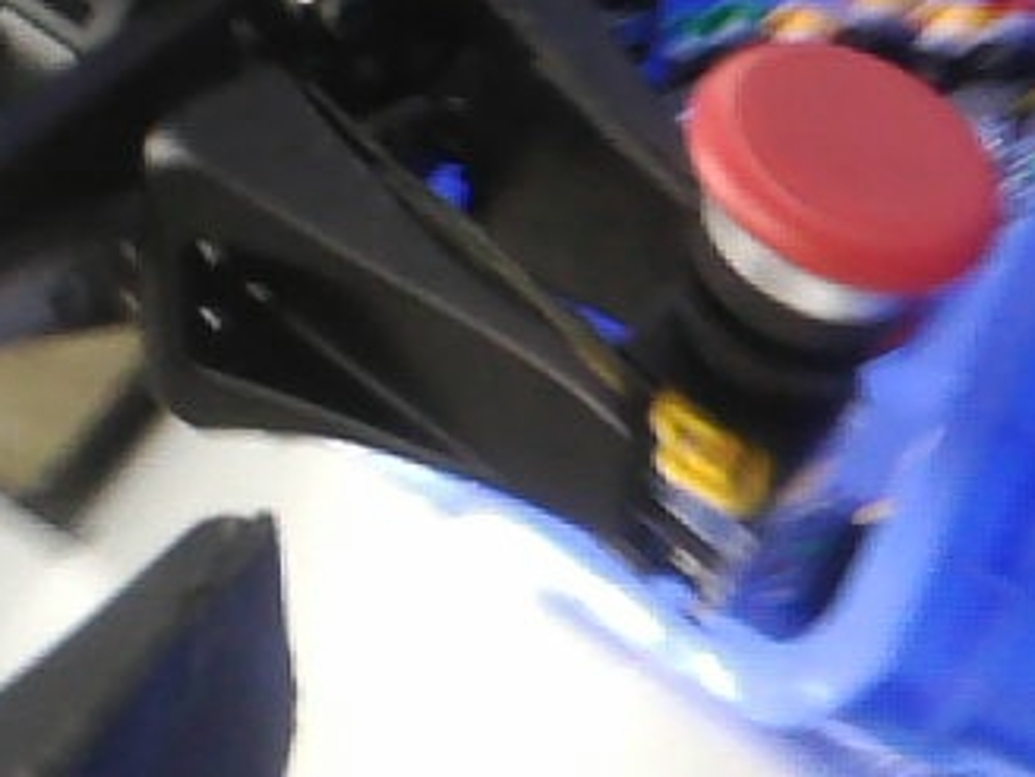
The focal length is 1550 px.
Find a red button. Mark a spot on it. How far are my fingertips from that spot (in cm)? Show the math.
Where the fingertips would meet: pixel (706, 612), depth ≈ 11.7 cm
Red button: pixel (825, 150), depth ≈ 17.7 cm
Ahead = object depth − fingertip depth = 17.7 − 11.7 = 6.0 cm
Right of the fingertips ≈ 1.5 cm
Down from the fingertips ≈ -3.6 cm
Total distance = √(ahead² + right² + down²) = √(6.0² + 1.5² + (-3.6)²) = 7.2 cm
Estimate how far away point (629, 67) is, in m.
0.243
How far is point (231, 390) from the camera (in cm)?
21.4
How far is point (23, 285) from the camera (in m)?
0.211
